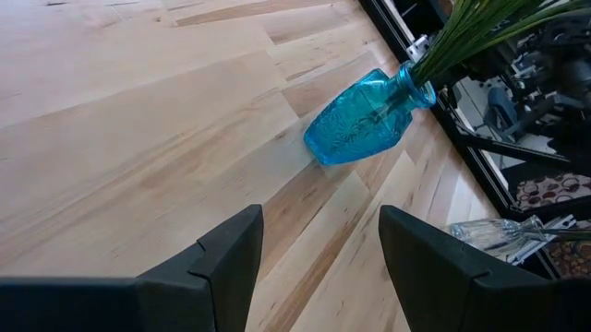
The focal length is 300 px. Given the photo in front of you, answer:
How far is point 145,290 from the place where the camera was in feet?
0.117

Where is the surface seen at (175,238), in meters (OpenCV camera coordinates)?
(-0.086, 0.049, 0.210)

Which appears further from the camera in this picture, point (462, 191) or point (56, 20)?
point (462, 191)

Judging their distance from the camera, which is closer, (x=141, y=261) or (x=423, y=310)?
(x=423, y=310)

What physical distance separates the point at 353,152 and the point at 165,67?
19.0cm

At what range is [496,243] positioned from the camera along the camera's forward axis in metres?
0.439

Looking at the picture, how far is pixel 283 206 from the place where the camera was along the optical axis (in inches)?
11.14

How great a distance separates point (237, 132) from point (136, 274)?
14.5 centimetres

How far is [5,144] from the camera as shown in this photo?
0.556ft

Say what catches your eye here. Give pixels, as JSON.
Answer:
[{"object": "blue glass vase", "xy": [359, 120]}, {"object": "clear vase", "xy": [493, 233]}]

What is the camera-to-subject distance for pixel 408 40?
0.649 meters

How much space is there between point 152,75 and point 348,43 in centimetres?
35.2

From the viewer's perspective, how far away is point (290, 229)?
0.277 m

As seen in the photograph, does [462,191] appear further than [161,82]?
Yes

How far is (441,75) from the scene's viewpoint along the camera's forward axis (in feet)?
1.905

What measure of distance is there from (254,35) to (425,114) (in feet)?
1.314

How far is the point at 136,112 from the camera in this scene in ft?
0.738

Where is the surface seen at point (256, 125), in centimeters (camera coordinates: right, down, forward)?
(-4.1, -4.2, 29.8)
